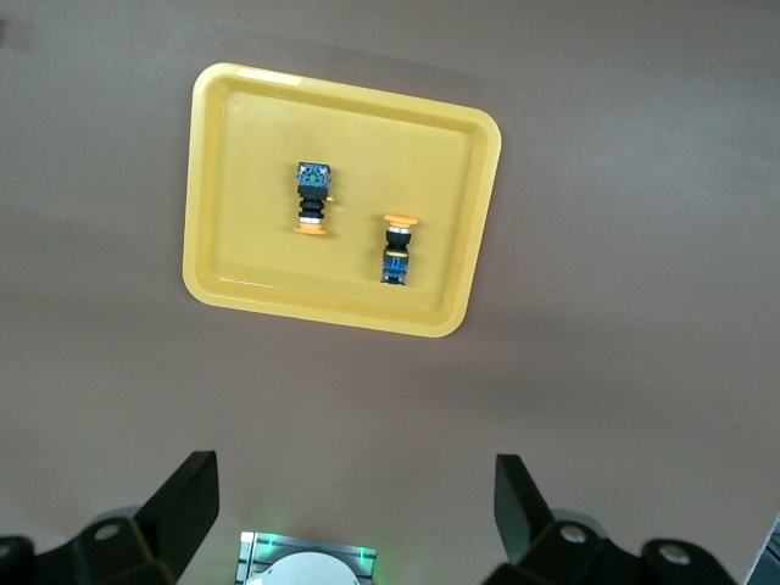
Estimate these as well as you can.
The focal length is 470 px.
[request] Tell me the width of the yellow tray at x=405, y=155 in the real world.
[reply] 33.1 centimetres
